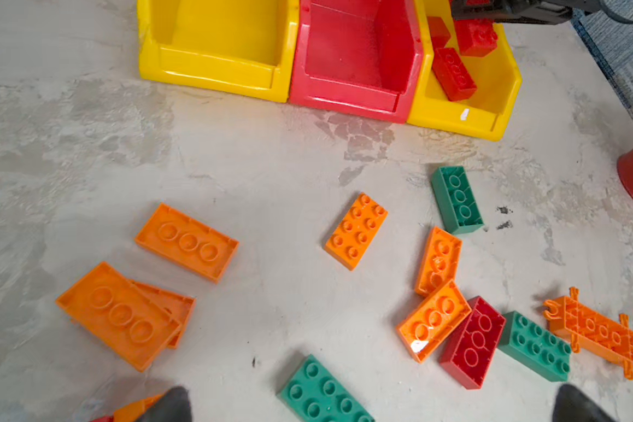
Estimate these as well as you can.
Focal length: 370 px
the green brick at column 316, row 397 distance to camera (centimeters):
25.1
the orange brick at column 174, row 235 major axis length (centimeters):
6.4
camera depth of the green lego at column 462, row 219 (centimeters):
36.4
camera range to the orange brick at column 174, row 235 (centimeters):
27.0
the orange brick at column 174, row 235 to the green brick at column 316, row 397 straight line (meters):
0.148
